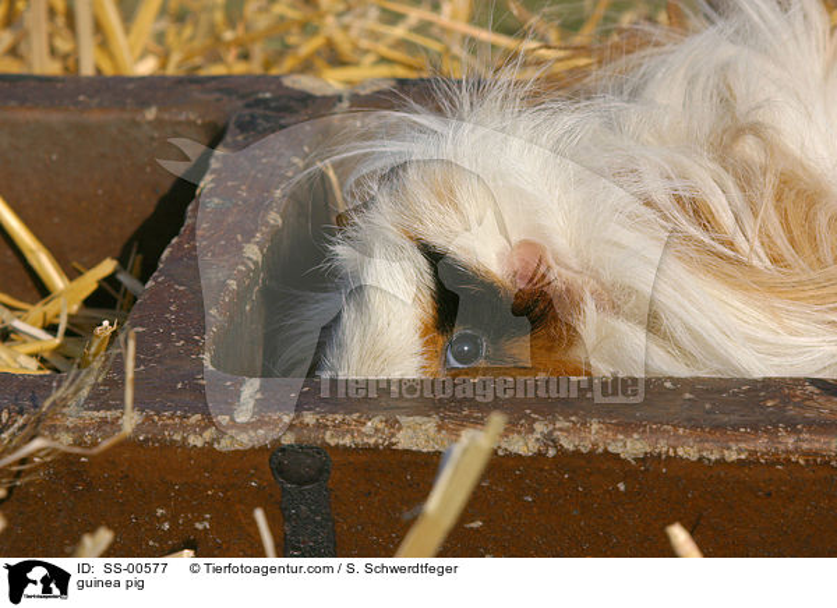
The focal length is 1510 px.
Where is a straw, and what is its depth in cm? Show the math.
Position in the image: (452, 490)
Opposite edges: (412, 557), (498, 413)
Apparent span = √((498 − 412)² + (557 − 413)²) = 168 px
Real span ≈ 4.5 cm
Distance = focal length × real span ÷ apparent span = 1510 × 4.5 ÷ 168 = 40.4 cm
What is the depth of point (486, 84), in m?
0.594
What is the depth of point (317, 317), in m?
0.581
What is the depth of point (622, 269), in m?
0.519
